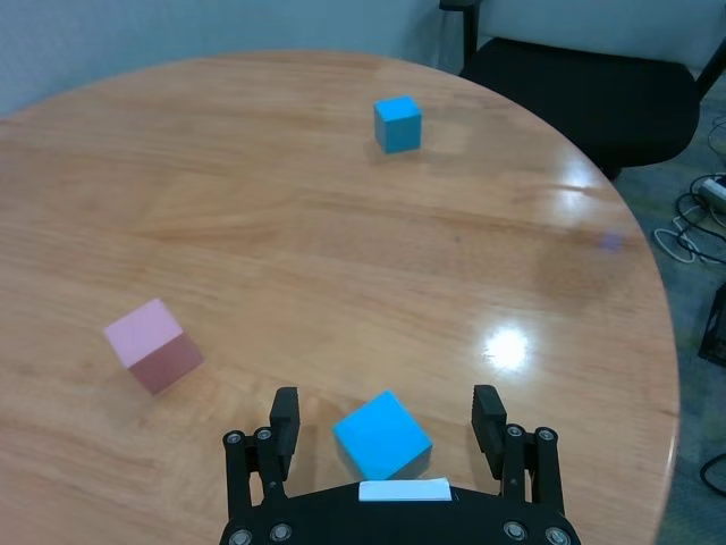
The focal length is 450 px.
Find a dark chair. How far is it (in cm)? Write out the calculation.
Location: (590, 80)
Edge pixels: (459, 72), (698, 122)
Apparent size = √((698 − 459)² + (122 − 72)²) = 244 px
Real size ≈ 53.0 cm
Distance from the camera = focal length × real size / apparent size = 450 × 53.0 / 244 = 97.7 cm
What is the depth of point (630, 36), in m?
1.093
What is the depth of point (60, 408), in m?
0.228
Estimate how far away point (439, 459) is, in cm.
20.2
